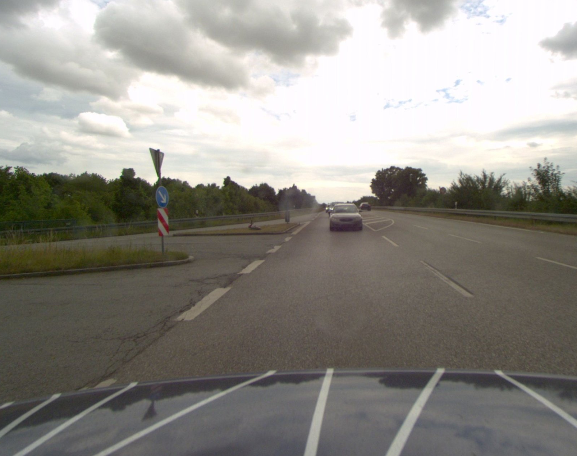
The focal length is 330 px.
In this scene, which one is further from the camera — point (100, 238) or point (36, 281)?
point (100, 238)

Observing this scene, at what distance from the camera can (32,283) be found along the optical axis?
812 centimetres

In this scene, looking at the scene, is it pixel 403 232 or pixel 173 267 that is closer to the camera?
pixel 173 267

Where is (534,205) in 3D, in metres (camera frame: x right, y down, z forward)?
(14.99, -1.30, 18.02)

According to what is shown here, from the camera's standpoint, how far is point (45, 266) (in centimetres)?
878

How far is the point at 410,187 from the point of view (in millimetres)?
61221

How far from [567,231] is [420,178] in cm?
5270

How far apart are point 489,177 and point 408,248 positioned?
2143 cm

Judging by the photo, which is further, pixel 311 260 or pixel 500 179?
pixel 500 179

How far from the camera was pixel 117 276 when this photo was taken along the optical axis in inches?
334

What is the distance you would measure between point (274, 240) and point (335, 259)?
5820mm

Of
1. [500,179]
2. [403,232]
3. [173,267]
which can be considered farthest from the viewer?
[500,179]

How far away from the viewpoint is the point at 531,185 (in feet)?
55.4

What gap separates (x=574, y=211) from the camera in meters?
14.0

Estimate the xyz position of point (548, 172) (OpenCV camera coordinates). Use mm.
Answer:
(14611, -3089, 16399)

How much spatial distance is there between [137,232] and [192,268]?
15.7 metres

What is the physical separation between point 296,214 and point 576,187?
31345mm

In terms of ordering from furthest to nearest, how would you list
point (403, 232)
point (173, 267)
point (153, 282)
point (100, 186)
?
point (100, 186) → point (403, 232) → point (173, 267) → point (153, 282)

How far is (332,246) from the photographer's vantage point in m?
12.2

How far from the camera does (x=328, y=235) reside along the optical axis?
15831 mm

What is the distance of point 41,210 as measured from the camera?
23.4 m

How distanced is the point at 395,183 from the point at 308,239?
55545 mm

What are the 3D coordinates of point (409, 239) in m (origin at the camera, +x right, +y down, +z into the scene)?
(5.09, 0.48, 13.07)
